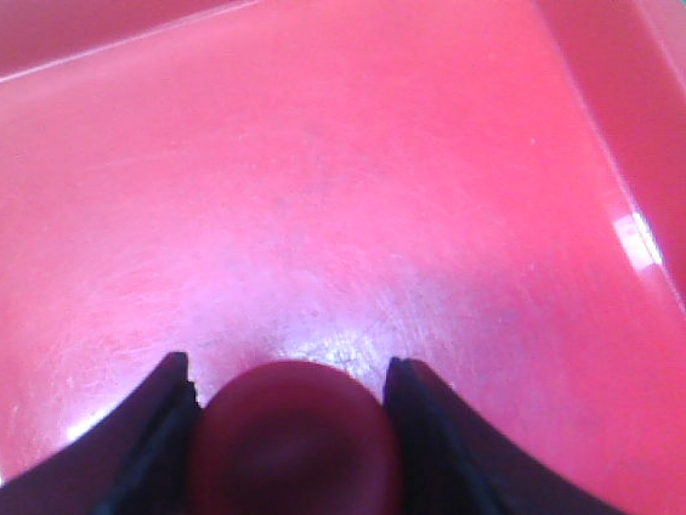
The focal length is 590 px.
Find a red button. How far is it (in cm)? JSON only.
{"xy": [294, 469], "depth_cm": 10.1}
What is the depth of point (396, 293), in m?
0.189
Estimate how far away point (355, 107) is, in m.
0.202
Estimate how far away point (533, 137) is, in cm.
20.2
